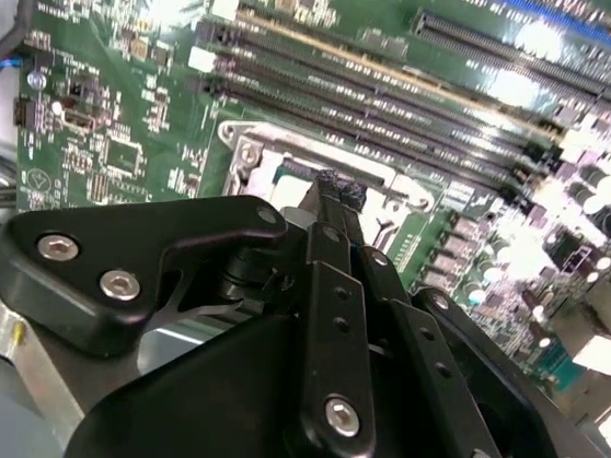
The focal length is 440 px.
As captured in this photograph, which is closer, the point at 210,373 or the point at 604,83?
the point at 210,373

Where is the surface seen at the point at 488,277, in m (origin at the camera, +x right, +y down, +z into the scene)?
(0.087, 0.023, 0.208)

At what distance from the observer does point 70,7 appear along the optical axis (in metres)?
0.17

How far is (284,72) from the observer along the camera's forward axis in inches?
6.98

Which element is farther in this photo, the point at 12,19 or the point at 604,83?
the point at 12,19

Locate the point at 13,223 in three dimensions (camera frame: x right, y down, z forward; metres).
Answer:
(-0.049, -0.001, 0.071)

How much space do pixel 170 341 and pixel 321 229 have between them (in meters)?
0.15

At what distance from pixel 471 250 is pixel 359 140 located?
78 mm

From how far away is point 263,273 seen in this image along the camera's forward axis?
0.11 m

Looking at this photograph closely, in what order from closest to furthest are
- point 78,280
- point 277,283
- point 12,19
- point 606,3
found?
point 78,280, point 277,283, point 606,3, point 12,19

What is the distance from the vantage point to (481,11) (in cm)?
16.4

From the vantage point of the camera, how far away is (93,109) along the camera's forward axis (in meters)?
0.19

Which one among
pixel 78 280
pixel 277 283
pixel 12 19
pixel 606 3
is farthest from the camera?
pixel 12 19

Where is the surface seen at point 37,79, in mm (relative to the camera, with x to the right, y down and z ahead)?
(-118, -66, 187)

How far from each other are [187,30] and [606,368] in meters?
0.24

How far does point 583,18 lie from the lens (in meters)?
0.16

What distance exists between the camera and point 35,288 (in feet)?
0.21

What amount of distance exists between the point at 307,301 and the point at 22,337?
0.164ft

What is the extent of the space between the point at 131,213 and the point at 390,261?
0.244 feet

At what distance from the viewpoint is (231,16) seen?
0.512ft

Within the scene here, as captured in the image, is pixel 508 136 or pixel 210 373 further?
pixel 508 136

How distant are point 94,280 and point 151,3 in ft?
0.48

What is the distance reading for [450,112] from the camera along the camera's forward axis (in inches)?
7.11
